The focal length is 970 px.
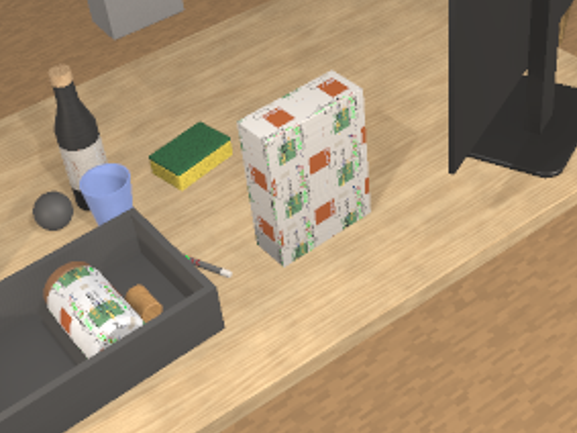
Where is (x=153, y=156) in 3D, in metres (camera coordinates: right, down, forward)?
(-0.205, -0.091, 1.454)

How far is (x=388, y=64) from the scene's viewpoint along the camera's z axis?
1.633 meters

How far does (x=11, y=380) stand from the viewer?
120.7cm

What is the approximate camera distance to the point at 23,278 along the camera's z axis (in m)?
1.241

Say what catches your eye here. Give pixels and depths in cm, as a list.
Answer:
- sponge [190, 156]: 144.5 cm

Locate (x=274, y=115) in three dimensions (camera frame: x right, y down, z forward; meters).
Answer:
(-0.019, -0.126, 1.200)

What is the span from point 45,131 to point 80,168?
250 millimetres

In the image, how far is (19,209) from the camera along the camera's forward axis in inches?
57.01

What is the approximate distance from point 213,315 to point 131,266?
0.179m

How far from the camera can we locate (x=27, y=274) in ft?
4.074

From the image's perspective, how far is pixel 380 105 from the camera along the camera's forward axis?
1.551 m

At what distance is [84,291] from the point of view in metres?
1.196

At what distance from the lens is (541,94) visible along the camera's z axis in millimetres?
1394
